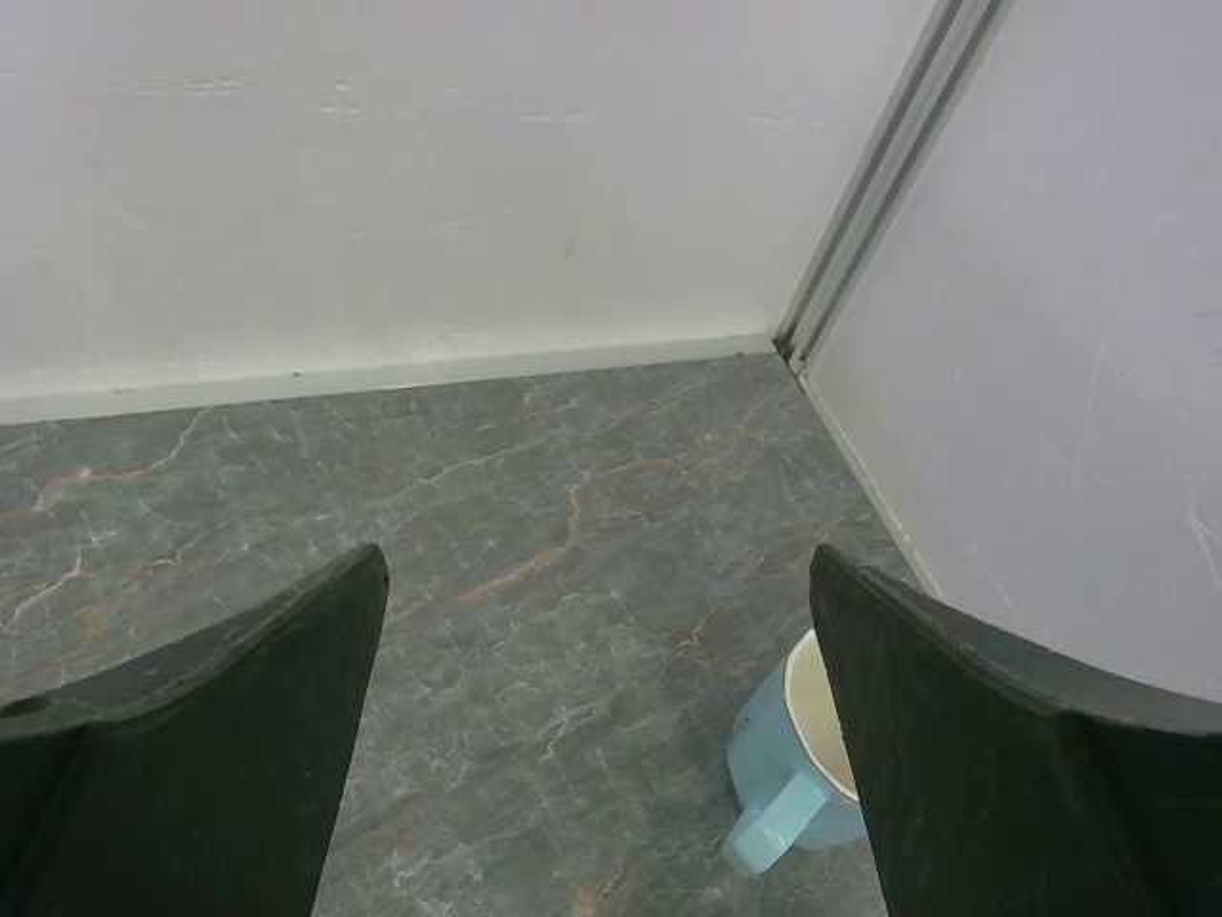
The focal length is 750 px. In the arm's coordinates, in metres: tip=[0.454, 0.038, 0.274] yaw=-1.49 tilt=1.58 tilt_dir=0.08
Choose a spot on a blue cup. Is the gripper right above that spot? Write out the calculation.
Blue cup: at (791, 772)
Going straight down, the gripper lands at: (504, 869)
Gap right in the picture ~ 0.106 m
Gap up in the picture ~ 0.019 m
Picture right, in the arm's axes = (cos(yaw), sin(yaw)) = (cos(-1.49), sin(-1.49)) = (0.081, -0.997)
Picture up, in the arm's axes = (-sin(yaw), cos(yaw)) = (0.997, 0.081)
Move = gap right * picture right + gap up * picture up = 0.106 * (0.081, -0.997) + 0.019 * (0.997, 0.081) = (0.028, -0.104) m
Goal = tip + move = (0.454, 0.038) + (0.028, -0.104) = (0.482, -0.066) m
Length of the move = sqrt(0.028**2 + (-0.104)**2) = 0.108 m
Lined up (within 0.02 m)? 0.108 >= 0.02, so no
